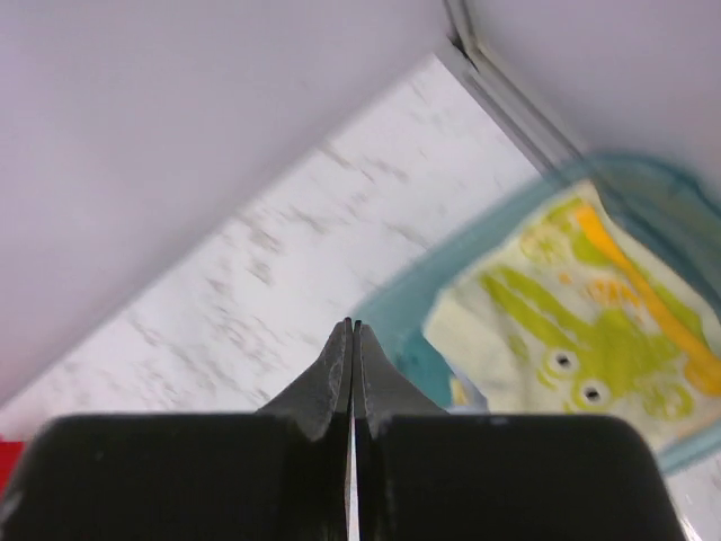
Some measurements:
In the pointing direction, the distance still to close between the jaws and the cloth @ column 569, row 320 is 144 mm.
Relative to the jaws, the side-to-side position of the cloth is 196 mm to the right.
